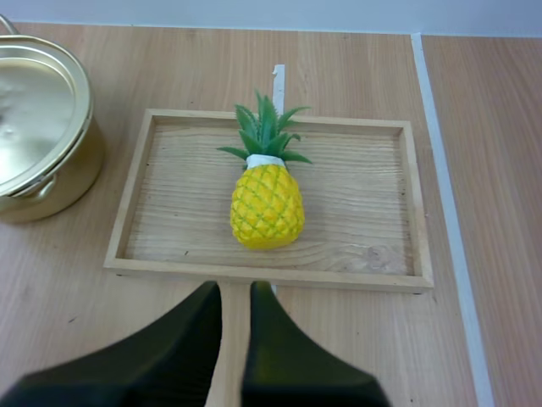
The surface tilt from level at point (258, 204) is 13°.
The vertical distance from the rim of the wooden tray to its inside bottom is 16 mm.
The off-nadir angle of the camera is 24°.
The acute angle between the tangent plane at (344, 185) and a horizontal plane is 0°.
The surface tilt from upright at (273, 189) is 80°.
